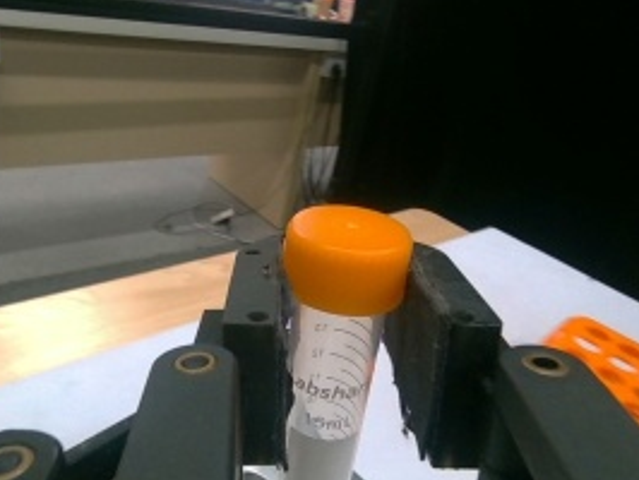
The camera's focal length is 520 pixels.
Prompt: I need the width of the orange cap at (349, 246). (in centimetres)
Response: Just about 2.3 cm.

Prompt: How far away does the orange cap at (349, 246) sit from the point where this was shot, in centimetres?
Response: It's about 9.4 cm away.

